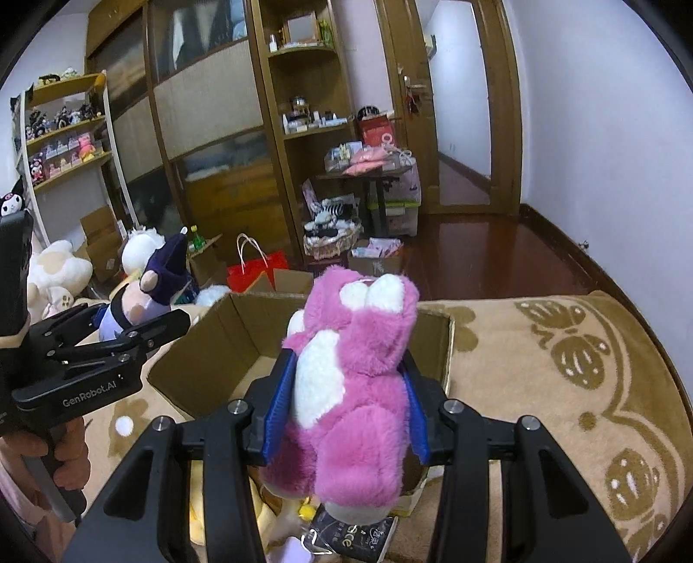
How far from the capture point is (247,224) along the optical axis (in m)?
1.419

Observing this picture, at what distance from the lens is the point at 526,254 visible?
1.290m

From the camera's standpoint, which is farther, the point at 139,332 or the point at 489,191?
the point at 489,191

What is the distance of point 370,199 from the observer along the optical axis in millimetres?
1461

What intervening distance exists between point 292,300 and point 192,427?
0.637 ft

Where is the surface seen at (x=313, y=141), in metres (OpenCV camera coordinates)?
(-0.170, -0.778, 1.271)

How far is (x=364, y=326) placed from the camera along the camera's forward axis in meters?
0.099

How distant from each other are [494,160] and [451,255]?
0.871 metres

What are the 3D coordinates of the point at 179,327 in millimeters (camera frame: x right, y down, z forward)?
(-113, 27, 155)

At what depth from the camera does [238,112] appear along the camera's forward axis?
100.4 centimetres

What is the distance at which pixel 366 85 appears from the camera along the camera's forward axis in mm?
1339

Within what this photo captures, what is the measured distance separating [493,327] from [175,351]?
14.77 inches

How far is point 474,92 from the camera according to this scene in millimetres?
1293

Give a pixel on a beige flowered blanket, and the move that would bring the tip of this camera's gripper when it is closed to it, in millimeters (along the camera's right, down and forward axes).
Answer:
[541,368], offset (227, 58, 111)

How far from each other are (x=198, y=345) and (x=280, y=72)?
134.1 centimetres

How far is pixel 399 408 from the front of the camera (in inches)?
3.28

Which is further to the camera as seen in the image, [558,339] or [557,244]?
[557,244]

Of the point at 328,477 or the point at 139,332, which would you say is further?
the point at 139,332
